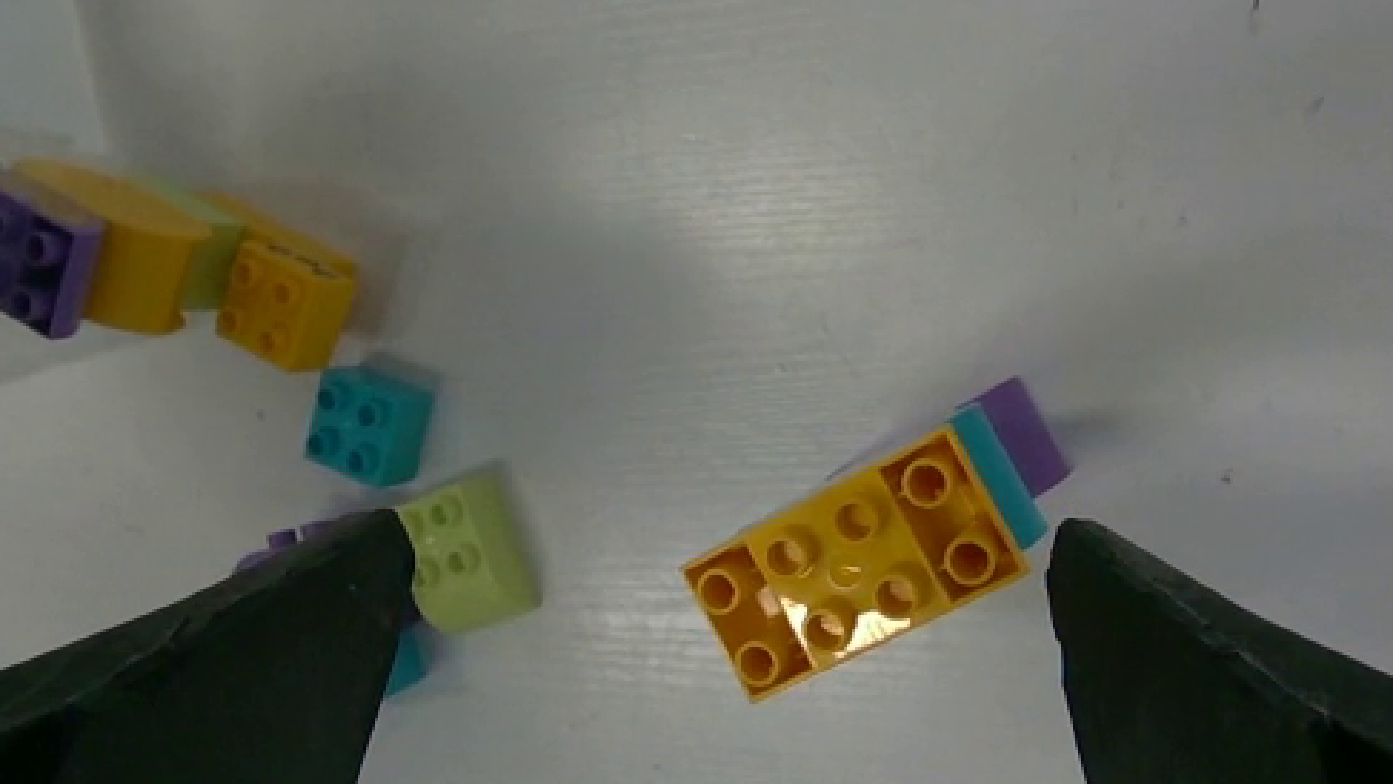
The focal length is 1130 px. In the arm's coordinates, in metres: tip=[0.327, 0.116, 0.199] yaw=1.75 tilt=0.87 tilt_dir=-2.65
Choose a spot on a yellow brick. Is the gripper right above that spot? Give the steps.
Yellow brick: pixel (896, 545)
Where the gripper would land: (861, 479)
Error right in the picture: about 0.007 m
Error up in the picture: about -0.012 m
Picture right, in the arm's axes = (cos(yaw), sin(yaw)) = (cos(1.75), sin(1.75)) = (-0.178, 0.984)
Picture up, in the arm's axes = (-sin(yaw), cos(yaw)) = (-0.984, -0.178)
Move = error right * picture right + error up * picture up = 0.007 * (-0.178, 0.984) + (-0.012) * (-0.984, -0.178) = (0.011, 0.009) m
Goal = tip + move = (0.327, 0.116) + (0.011, 0.009) = (0.338, 0.125) m
Distance to move = sqrt(0.011^2 + 0.009^2) = 0.014 m
Lined up (within 0.02 m)? 0.014 < 0.02, so yes
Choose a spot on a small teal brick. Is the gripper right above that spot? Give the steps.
Small teal brick: pixel (370, 424)
Where the gripper would land: (861, 479)
Error right in the picture: about -0.186 m
Error up in the picture: about -0.003 m
Picture right, in the arm's axes = (cos(yaw), sin(yaw)) = (cos(1.75), sin(1.75)) = (-0.178, 0.984)
Picture up, in the arm's axes = (-sin(yaw), cos(yaw)) = (-0.984, -0.178)
Move = error right * picture right + error up * picture up = -0.186 * (-0.178, 0.984) + (-0.003) * (-0.984, -0.178) = (0.036, -0.182) m
Goal = tip + move = (0.327, 0.116) + (0.036, -0.182) = (0.363, -0.066) m
Distance to move = sqrt(0.036^2 + (-0.182)^2) = 0.186 m
Lined up (within 0.02 m)? 0.186 >= 0.02, so no
